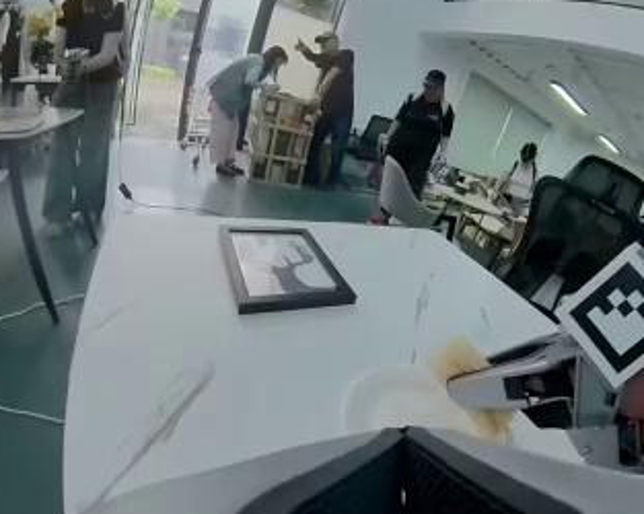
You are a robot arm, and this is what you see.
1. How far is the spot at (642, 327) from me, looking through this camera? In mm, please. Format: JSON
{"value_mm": 118}
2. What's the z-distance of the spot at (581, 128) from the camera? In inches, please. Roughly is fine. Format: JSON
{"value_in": 162}
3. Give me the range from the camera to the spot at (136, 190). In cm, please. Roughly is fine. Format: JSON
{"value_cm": 255}
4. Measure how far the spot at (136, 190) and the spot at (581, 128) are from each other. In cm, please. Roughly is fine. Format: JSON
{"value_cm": 650}
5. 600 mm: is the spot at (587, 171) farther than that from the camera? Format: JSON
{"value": true}
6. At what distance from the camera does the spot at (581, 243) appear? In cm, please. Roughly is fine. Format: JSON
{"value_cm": 96}
